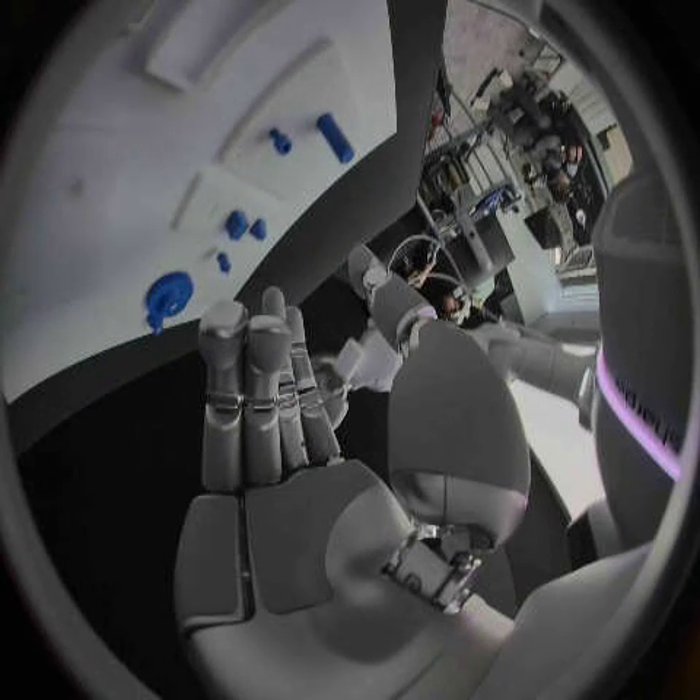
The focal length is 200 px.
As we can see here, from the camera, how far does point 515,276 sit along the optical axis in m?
2.372

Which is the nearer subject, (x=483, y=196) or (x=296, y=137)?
(x=296, y=137)

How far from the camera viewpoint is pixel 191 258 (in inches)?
6.82

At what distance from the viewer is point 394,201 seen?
0.436 meters

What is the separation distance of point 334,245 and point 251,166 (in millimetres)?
361

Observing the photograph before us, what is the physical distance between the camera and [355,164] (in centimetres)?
22.6

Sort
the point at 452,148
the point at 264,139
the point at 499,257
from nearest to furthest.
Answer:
the point at 264,139, the point at 452,148, the point at 499,257

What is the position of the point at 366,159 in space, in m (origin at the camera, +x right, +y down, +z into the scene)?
(0.032, -0.217, 0.229)

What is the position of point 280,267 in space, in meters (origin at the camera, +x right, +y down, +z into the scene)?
(-0.133, -0.137, 0.385)

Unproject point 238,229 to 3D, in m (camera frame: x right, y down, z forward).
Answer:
(-0.105, -0.095, 0.164)

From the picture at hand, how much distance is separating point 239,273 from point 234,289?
41 millimetres

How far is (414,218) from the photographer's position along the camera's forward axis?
117.4 cm

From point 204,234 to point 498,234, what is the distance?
63.08 inches

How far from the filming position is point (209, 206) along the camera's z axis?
0.137 m

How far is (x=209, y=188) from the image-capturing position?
0.123m

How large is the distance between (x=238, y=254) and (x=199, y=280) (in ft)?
0.205

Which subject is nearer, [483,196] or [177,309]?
[177,309]

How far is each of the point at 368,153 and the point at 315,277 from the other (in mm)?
426

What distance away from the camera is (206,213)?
141mm

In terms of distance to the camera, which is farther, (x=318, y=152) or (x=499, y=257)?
(x=499, y=257)

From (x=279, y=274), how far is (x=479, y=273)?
1249mm

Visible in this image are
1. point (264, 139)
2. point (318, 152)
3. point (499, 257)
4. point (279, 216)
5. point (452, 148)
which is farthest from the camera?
point (499, 257)

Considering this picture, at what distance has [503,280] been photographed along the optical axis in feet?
8.187
